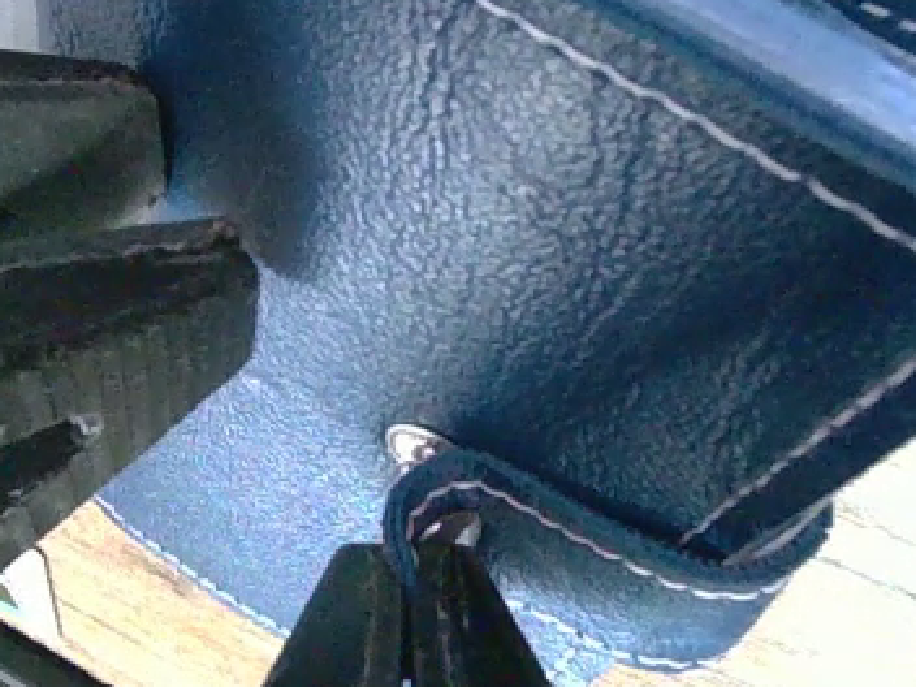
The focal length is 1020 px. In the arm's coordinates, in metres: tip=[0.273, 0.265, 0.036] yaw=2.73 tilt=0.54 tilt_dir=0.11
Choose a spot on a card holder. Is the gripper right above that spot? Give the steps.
Card holder: at (571, 238)
Spot straight below the gripper: (517, 410)
Gap right in the image: about 0.009 m
Gap up in the image: about 0.043 m
Image right, in the arm's axes = (cos(yaw), sin(yaw)) = (cos(2.73), sin(2.73)) = (-0.916, 0.400)
Image up, in the arm's axes = (-sin(yaw), cos(yaw)) = (-0.400, -0.916)
Move = gap right * image right + gap up * image up = 0.009 * (-0.916, 0.400) + 0.043 * (-0.400, -0.916) = (-0.025, -0.036) m
New position = tip + move = (0.273, 0.265) + (-0.025, -0.036) = (0.248, 0.229) m
Length of the move = sqrt((-0.025)^2 + (-0.036)^2) = 0.044 m
Lined up (within 0.02 m)? 0.044 >= 0.02, so no
